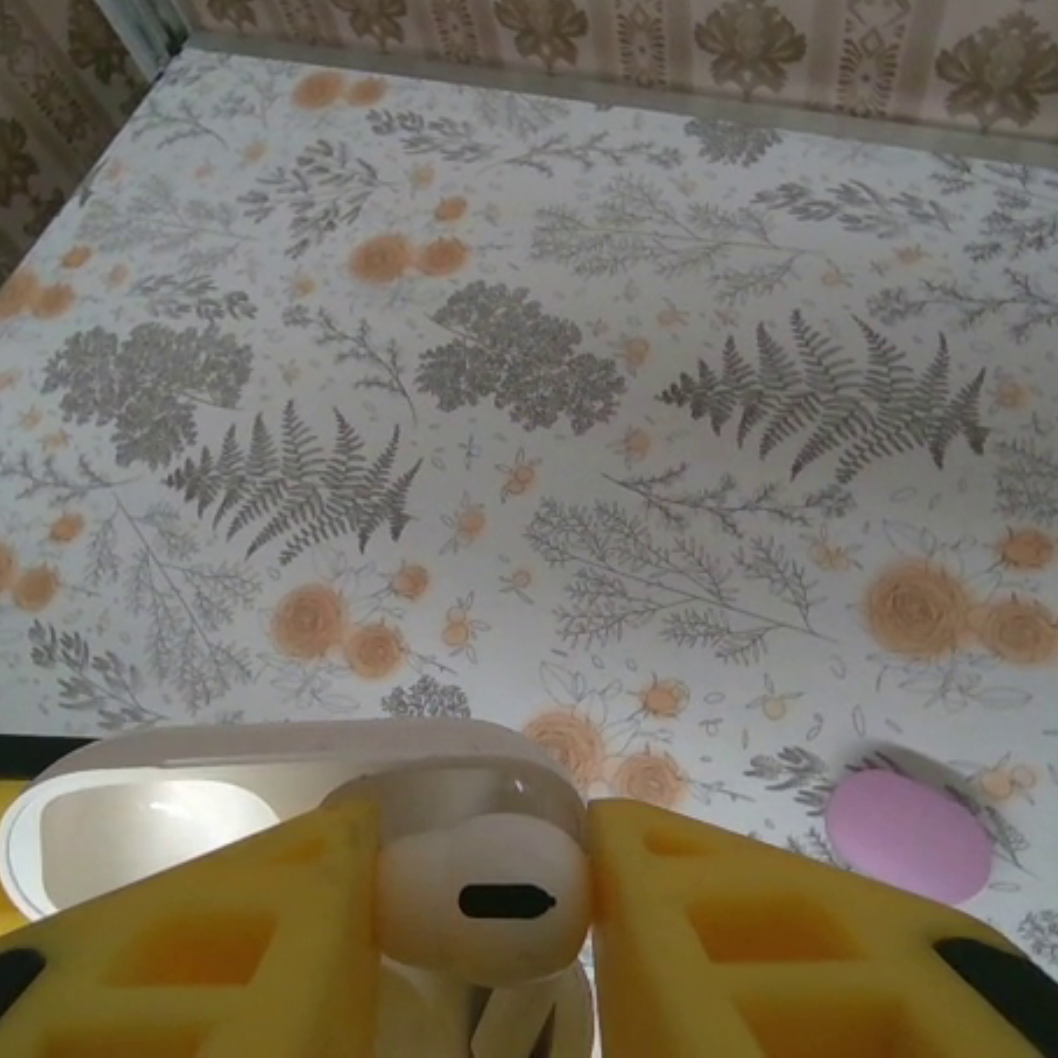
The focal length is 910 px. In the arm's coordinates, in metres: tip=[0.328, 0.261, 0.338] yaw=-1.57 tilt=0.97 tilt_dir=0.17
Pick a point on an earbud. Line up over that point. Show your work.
Earbud: at (483, 900)
Going straight down, the gripper lands at: (484, 844)
Error right in the image ≈ 0.001 m
Error up in the image ≈ -0.006 m
Image right, in the arm's axes = (cos(yaw), sin(yaw)) = (cos(-1.57), sin(-1.57)) = (0.001, -1.000)
Image up, in the arm's axes = (-sin(yaw), cos(yaw)) = (1.000, 0.001)
Move = error right · image right + error up · image up = 0.001 · (0.001, -1.000) + (-0.006) · (1.000, 0.001) = (-0.006, -0.001) m
Target = tip + move = (0.328, 0.261) + (-0.006, -0.001) = (0.322, 0.260) m
Length of the move = √((-0.006)² + (-0.001)²) = 0.006 m
Lined up before moving (within 0.02 m)? 0.006 < 0.02, so yes
